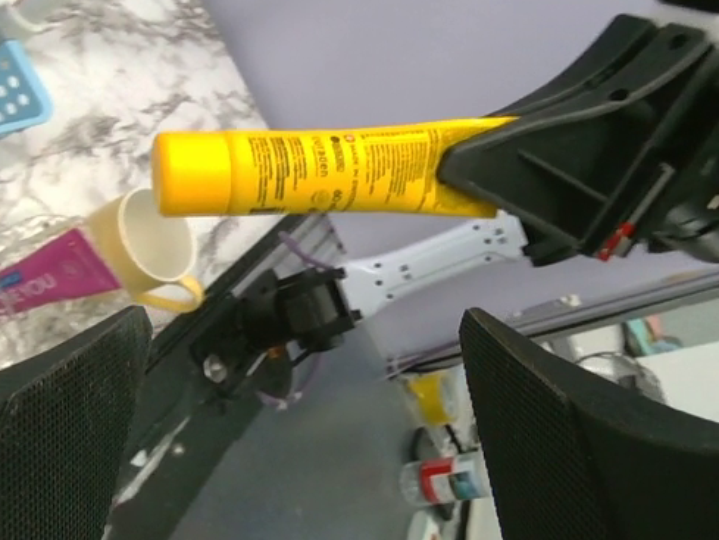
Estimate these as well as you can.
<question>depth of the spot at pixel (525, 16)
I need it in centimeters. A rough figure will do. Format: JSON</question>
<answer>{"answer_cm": 74}</answer>
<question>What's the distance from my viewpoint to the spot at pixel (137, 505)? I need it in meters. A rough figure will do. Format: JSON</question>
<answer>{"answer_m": 0.49}</answer>
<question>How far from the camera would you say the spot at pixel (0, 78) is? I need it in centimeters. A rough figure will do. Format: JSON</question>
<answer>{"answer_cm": 42}</answer>
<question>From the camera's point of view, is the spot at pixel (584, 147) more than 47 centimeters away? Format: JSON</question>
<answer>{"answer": false}</answer>
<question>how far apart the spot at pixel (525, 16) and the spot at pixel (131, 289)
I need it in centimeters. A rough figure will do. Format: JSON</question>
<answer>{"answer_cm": 60}</answer>
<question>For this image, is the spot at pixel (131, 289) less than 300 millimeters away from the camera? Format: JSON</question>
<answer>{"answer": false}</answer>
